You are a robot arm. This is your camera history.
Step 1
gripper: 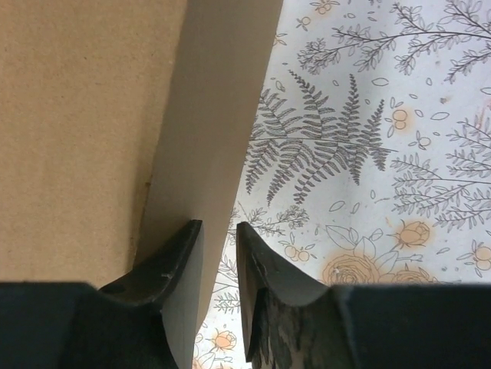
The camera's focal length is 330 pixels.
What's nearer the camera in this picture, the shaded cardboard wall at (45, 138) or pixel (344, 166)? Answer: shaded cardboard wall at (45, 138)
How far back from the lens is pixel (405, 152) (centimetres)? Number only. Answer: 24.0
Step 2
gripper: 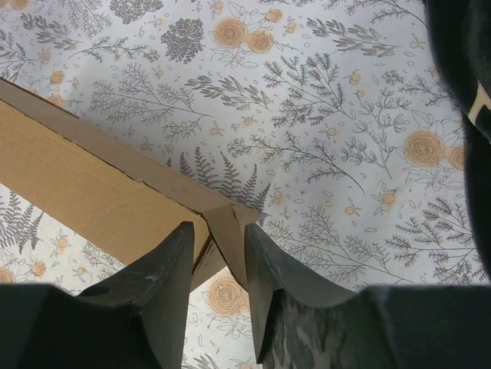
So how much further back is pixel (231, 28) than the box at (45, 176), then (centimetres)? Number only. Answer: 20.8
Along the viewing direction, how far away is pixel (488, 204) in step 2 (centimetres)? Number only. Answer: 35.0
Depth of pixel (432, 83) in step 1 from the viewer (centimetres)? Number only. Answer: 23.2
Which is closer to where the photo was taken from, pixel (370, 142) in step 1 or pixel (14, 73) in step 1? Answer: pixel (14, 73) in step 1
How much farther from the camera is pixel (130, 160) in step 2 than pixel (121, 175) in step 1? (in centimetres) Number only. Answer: 13.2
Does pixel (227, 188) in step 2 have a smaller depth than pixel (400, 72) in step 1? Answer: no
